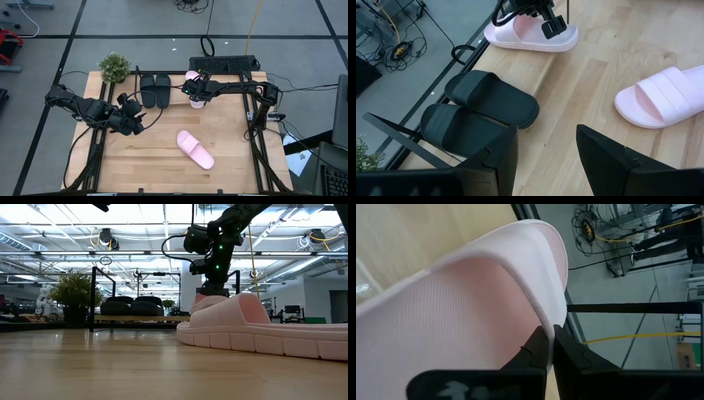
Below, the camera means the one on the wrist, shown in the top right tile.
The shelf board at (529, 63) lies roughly 13.7 inches from the fingertips.
